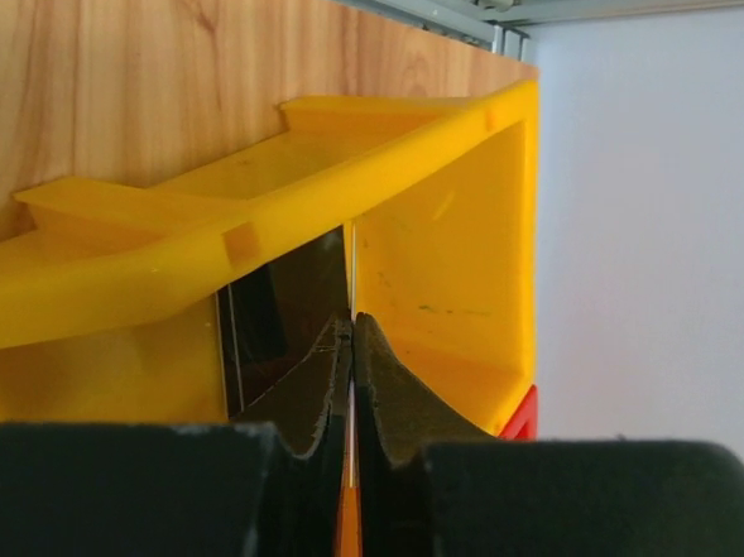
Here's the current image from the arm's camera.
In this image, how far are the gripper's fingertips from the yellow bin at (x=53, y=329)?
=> ~0.083 metres
